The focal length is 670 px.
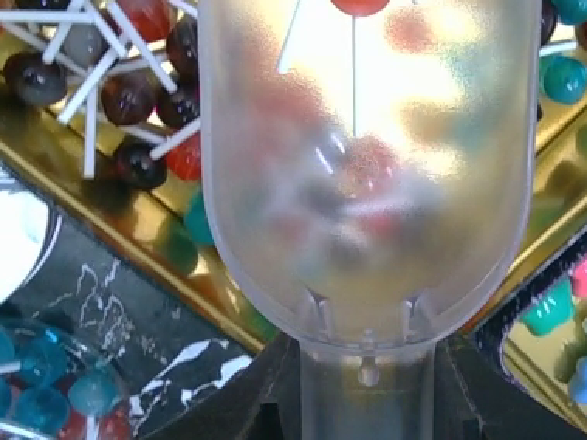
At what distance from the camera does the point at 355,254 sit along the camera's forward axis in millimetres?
114

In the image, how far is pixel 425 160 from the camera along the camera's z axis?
0.11 metres

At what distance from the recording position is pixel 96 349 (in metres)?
0.23

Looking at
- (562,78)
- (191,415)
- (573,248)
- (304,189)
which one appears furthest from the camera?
(562,78)

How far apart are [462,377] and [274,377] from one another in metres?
0.03

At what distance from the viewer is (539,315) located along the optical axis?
0.22 meters

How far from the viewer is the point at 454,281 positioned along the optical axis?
0.12 metres

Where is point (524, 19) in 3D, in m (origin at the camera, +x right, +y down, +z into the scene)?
(0.040, -0.035, 0.114)

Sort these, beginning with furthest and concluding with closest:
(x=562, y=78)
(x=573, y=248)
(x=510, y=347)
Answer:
(x=510, y=347)
(x=562, y=78)
(x=573, y=248)

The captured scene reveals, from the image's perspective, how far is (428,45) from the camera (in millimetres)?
111

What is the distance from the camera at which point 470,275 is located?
116 millimetres

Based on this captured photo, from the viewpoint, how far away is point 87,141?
0.572 ft

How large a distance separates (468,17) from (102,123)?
0.11m

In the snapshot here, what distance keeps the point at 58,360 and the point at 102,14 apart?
10.5cm

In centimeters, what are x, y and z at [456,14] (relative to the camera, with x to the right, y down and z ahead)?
(2.7, -3.4, 11.1)

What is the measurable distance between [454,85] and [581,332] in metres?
0.16

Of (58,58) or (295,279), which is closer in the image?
(295,279)

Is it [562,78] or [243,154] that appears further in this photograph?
[562,78]

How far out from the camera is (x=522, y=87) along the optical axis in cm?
11.6

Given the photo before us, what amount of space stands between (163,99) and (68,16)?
0.097 feet

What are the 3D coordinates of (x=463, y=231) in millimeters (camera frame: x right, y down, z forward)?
(30, 2, 115)

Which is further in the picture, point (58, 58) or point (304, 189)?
point (58, 58)

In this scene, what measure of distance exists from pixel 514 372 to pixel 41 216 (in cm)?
16.2
